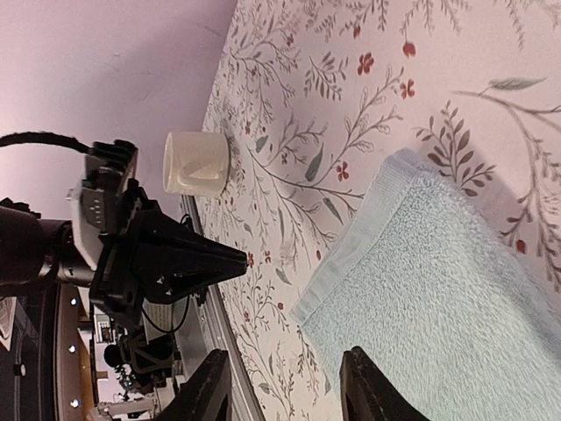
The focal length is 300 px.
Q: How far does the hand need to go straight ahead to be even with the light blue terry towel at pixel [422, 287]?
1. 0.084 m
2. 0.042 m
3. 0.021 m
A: 2
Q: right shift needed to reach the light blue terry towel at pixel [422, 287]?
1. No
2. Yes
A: 2
